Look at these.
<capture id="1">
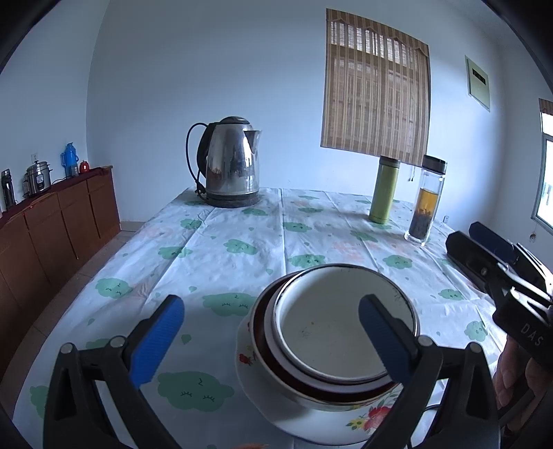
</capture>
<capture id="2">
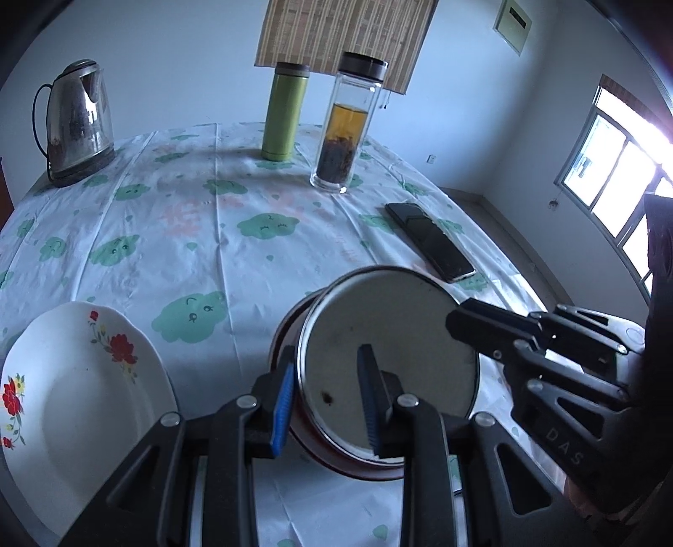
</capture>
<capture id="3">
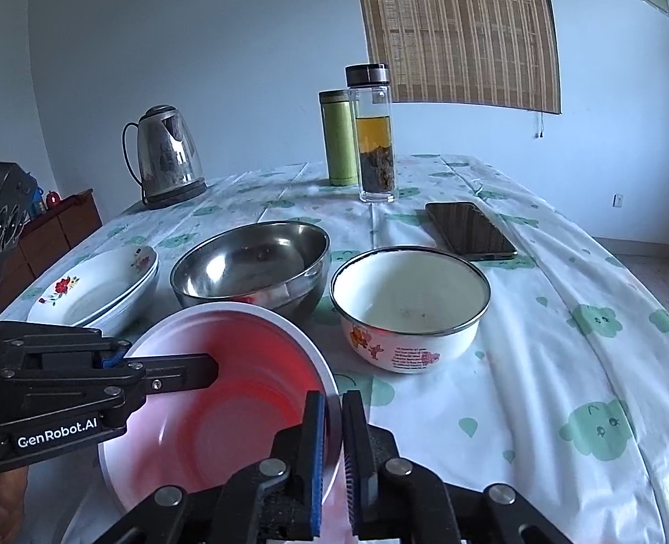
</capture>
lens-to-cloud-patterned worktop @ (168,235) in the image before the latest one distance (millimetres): 244
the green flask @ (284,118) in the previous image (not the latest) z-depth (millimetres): 362
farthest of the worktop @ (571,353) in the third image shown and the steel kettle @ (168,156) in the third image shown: steel kettle
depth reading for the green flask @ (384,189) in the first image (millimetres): 501
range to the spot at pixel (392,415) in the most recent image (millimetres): 179
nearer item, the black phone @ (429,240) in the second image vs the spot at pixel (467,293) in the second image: spot at pixel (467,293) in the second image
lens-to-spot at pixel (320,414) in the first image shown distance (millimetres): 108
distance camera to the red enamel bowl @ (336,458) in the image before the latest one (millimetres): 100
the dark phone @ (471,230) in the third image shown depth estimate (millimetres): 383
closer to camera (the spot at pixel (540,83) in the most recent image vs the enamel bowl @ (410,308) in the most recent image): enamel bowl @ (410,308) in the most recent image
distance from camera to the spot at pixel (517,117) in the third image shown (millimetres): 1639
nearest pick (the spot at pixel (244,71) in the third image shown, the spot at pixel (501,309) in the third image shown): spot at pixel (501,309) in the third image shown
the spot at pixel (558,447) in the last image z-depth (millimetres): 139
